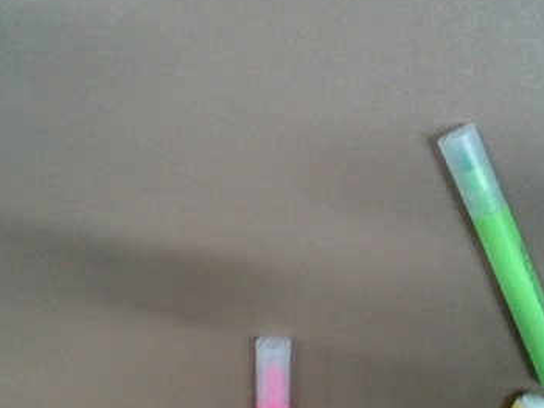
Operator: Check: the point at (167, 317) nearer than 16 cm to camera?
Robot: no
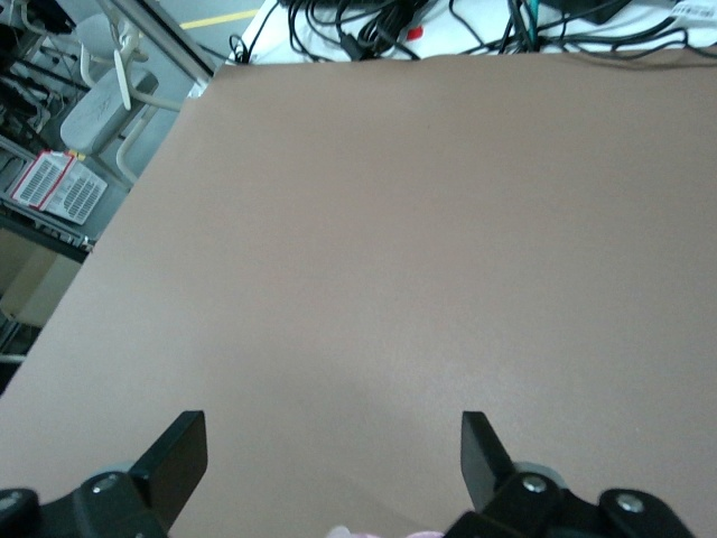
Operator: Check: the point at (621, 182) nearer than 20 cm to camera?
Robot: no
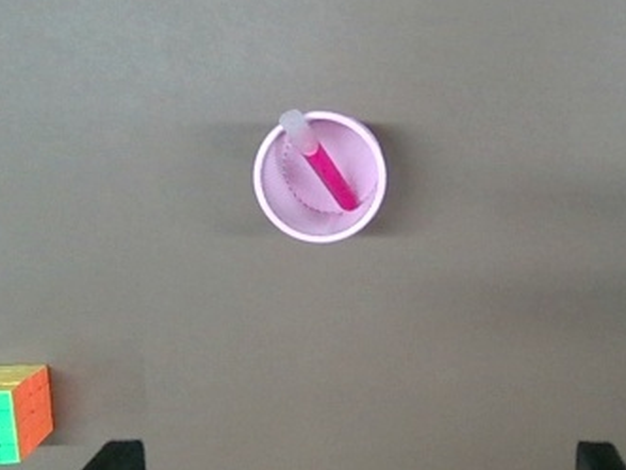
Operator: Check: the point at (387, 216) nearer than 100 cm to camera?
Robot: yes
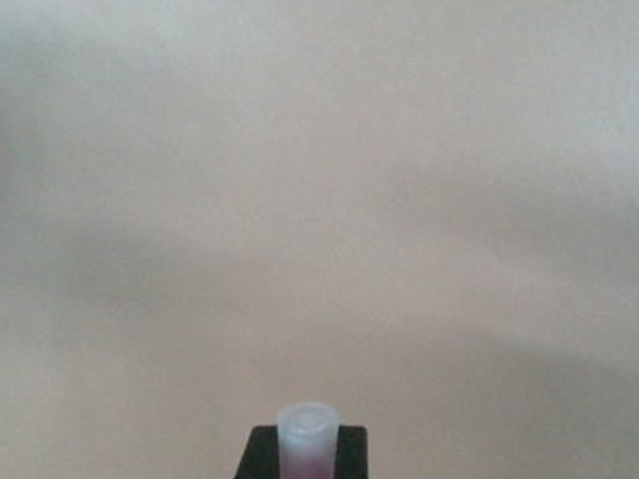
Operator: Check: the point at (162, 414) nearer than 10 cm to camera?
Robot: no
